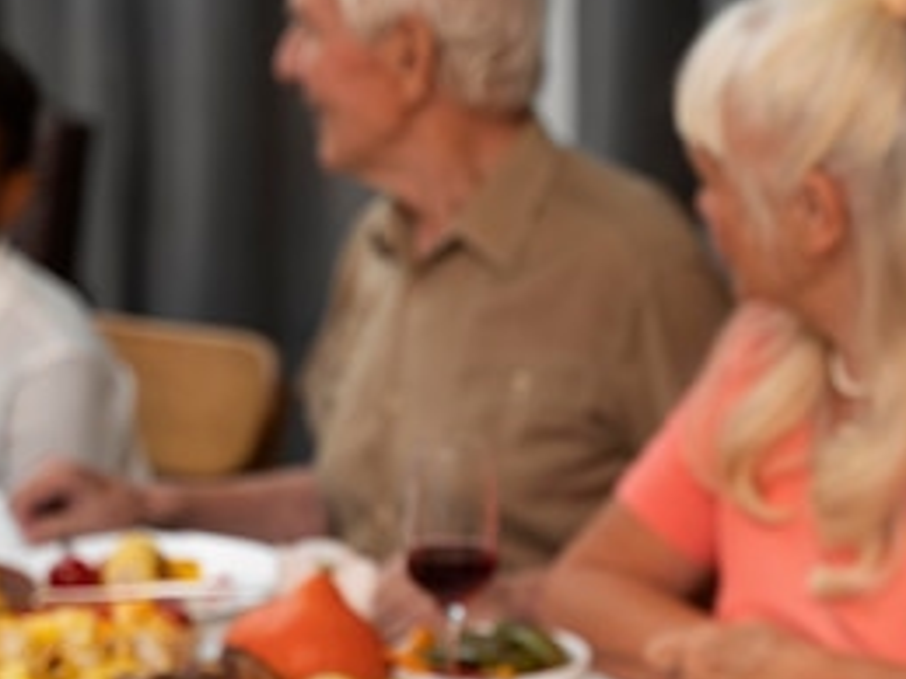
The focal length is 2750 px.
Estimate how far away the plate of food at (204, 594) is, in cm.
274.4
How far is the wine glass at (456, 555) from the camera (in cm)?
227.1
